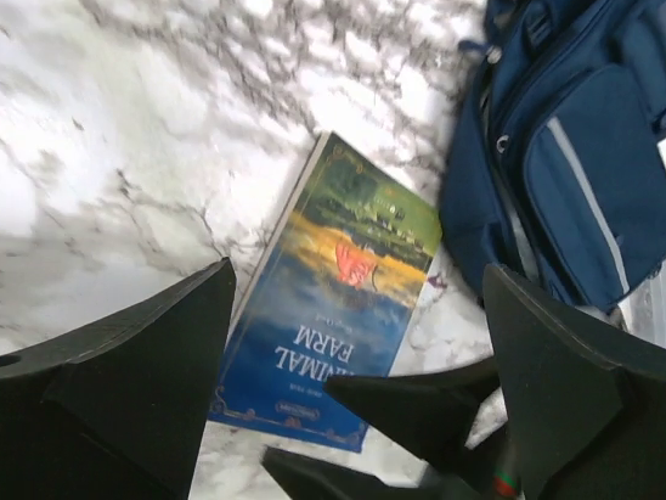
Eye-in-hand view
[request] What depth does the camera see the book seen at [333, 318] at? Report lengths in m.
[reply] 0.358 meters.
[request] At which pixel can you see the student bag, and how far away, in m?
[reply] [594, 147], 0.435 meters
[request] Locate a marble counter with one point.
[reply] [145, 99]
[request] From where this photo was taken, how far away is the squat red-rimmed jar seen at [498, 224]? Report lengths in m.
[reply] Not in the image.
